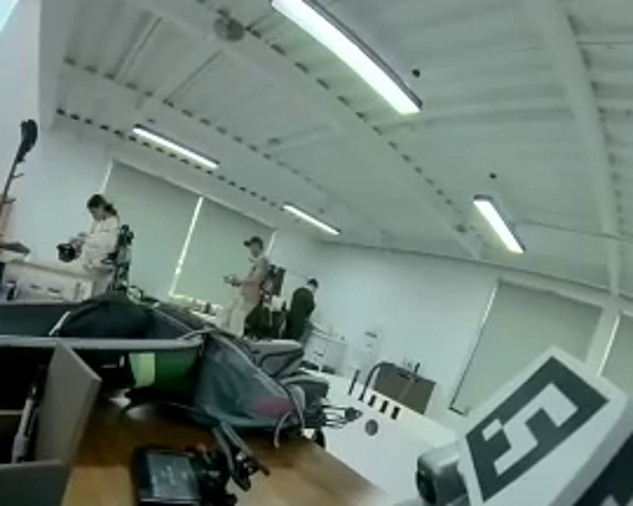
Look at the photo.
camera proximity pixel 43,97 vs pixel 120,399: pixel 120,399
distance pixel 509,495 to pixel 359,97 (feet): 11
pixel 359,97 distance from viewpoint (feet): 10
